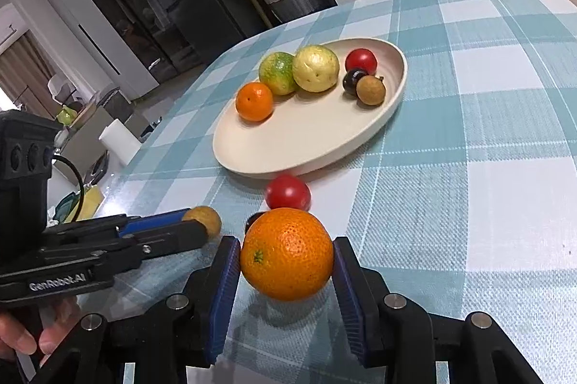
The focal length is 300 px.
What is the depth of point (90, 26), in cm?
246.4
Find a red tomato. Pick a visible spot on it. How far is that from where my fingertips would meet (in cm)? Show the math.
Where the fingertips would meet: at (286, 254), depth: about 12.9 cm
Red tomato: at (285, 191), depth: about 20.2 cm
Ahead = object depth - fingertip depth = 20.2 - 12.9 = 7.3 cm
Right of the fingertips: about 0.0 cm
Down from the fingertips: about -2.4 cm
Straight-line distance = sqrt(ahead^2 + right^2 + down^2) = sqrt(7.3^2 + 0.0^2 + (-2.4)^2) = 7.7 cm
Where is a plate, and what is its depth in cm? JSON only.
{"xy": [309, 131], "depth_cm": 27.3}
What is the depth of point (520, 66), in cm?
18.9
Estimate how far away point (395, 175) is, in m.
0.20
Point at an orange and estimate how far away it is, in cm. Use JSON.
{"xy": [288, 248], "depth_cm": 10.9}
